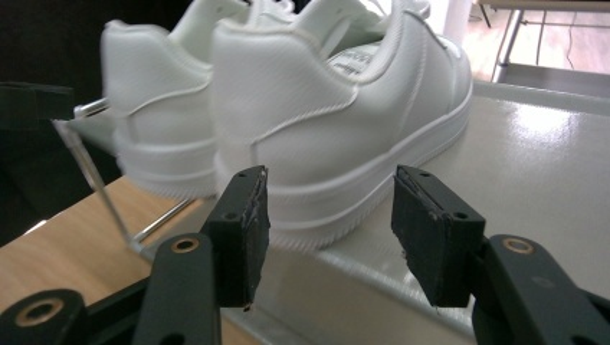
Q1. Using depth, how far is the spot at [114, 262] from the spot at [52, 196], in centimeters? Number only.
A1. 35.9

Q2. Which has more distance from the camera: the spot at [538, 117] or the spot at [230, 200]?
A2. spot at [538, 117]

Q3. How far into the scene is the spot at [285, 322], counting from the camera, in centimeters? Number only.
A3. 33.2

Q4. distance camera the spot at [114, 262]
Measure in centimeters. Number only.
A4. 40.9

